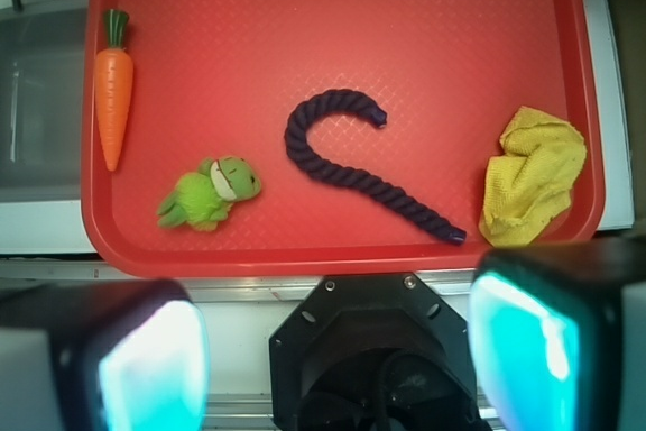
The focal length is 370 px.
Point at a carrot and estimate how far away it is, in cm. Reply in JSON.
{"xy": [113, 100], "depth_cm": 28.8}
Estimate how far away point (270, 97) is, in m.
0.307
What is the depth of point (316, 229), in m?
0.299
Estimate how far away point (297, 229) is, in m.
0.299
